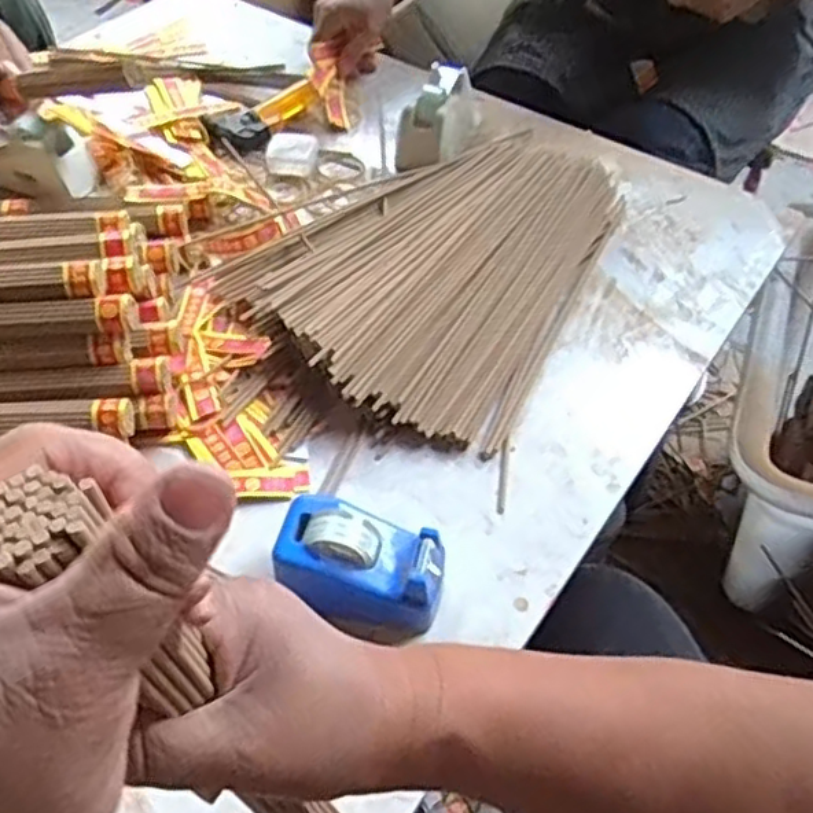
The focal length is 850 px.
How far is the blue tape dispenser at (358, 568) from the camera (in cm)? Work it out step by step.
Endpoints: (274, 543), (441, 597)
Real size ~ 10.6 cm
Size in pixels = sqrt((441 - 274)**2 + (597 - 543)**2) = 176 px
Depth = focal length * real size / size in pixels = 850 * 10.6 / 176 = 51.2 cm
